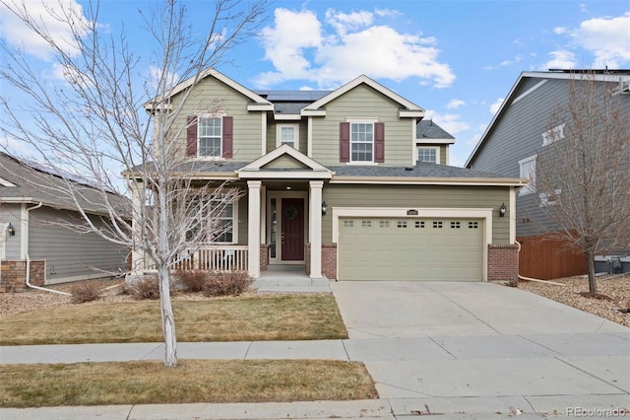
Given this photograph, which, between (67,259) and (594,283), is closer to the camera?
(594,283)

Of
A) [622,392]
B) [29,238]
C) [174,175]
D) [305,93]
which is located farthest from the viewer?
[305,93]

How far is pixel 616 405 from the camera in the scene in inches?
177

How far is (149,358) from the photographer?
20.2 feet

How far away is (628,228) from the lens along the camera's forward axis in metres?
10.4

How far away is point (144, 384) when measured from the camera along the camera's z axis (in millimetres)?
4859

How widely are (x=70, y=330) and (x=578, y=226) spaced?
467 inches

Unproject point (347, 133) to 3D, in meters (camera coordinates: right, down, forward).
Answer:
(1.18, -2.74, 14.59)

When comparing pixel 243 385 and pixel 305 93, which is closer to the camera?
pixel 243 385

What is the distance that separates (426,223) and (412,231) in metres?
0.52

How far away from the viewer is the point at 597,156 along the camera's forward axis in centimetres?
1031

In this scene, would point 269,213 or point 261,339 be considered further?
point 269,213

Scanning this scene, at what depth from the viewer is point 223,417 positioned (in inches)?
167

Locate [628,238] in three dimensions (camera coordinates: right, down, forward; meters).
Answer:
(8.24, 0.74, 10.68)

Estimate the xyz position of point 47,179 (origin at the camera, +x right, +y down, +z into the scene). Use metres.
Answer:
(-3.56, -0.40, 5.42)

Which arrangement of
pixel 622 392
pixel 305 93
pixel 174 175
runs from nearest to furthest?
pixel 622 392
pixel 174 175
pixel 305 93

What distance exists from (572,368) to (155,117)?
675 centimetres

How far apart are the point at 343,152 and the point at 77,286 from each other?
9.19 m

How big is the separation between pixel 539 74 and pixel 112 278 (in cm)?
2069

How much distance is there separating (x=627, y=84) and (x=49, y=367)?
17.3 metres

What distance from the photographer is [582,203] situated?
1048 cm

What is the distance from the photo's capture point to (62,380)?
5102mm

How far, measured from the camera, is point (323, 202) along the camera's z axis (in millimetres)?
13117
